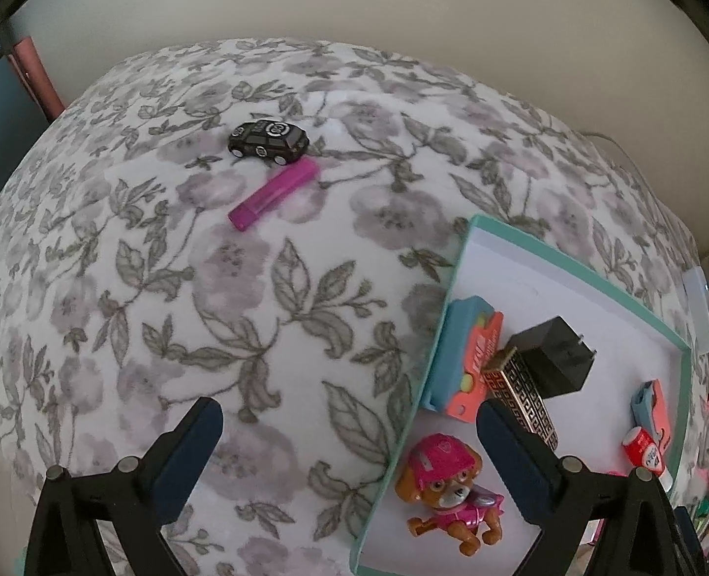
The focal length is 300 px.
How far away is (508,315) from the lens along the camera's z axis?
0.620ft

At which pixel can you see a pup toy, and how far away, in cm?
(450, 493), 11.9 cm

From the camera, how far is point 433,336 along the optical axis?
18.5 centimetres

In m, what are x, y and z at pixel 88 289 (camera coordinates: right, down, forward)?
(-0.230, -0.005, 0.187)

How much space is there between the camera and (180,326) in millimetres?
180

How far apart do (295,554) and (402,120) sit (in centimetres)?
35.5

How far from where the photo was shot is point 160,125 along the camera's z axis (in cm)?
26.9

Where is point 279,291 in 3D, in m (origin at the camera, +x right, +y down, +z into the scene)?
(-0.049, 0.002, 0.193)

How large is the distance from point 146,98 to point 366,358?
47.1 cm

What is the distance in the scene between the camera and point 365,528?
0.12 m

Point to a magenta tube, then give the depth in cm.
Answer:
[274, 193], 21.4 cm

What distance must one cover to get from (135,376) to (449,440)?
8.08 inches

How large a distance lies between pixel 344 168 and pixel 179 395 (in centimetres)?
20.8

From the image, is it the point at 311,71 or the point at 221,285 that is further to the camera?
the point at 311,71

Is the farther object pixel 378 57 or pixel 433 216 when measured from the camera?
pixel 378 57

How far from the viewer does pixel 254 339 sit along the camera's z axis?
0.590 feet

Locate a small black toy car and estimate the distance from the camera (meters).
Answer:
(269, 141), 0.218 meters

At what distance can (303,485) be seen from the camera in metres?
0.15

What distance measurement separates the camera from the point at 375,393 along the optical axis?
170 mm
